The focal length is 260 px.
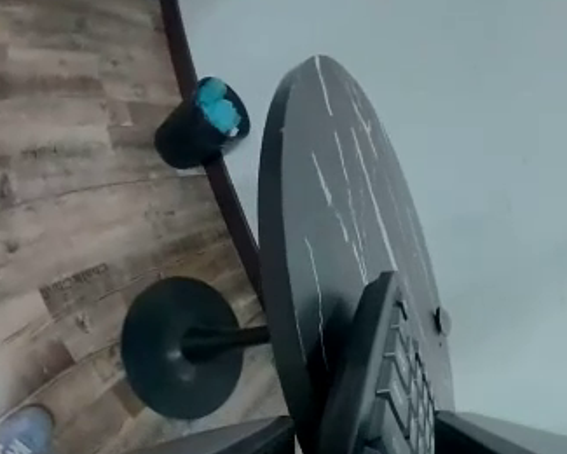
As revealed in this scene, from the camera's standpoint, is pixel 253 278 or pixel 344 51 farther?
pixel 253 278

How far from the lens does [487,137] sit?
62.6 centimetres

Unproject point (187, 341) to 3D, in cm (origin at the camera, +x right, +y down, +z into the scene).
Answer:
(-30.5, 32.7, 76.8)

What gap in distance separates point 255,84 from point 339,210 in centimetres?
95.7

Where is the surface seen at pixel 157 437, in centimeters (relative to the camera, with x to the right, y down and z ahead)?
(-40.2, 55.3, 60.9)

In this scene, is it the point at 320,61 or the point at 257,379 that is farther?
the point at 257,379

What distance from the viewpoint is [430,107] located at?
27.55 inches

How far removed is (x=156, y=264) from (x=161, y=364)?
0.305m

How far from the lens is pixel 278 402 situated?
983 millimetres

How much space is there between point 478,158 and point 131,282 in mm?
1082

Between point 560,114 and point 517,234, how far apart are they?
1.328 feet

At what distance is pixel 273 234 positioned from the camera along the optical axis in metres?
0.118

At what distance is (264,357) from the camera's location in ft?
3.403

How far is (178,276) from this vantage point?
896 millimetres

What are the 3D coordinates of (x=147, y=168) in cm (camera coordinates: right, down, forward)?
(-47.4, -21.1, 94.9)

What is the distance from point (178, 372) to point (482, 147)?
3.686ft

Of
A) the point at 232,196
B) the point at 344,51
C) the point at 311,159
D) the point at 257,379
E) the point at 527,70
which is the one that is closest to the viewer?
the point at 311,159

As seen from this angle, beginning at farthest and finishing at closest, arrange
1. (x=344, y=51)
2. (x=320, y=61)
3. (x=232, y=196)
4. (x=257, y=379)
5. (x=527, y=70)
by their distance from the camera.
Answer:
(x=232, y=196) → (x=257, y=379) → (x=344, y=51) → (x=527, y=70) → (x=320, y=61)

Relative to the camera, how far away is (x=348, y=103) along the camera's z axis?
1.056 feet

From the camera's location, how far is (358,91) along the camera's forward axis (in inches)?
16.77

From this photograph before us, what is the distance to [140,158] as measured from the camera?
938 millimetres

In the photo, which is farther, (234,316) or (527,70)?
(234,316)

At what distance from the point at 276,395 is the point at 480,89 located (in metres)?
1.344
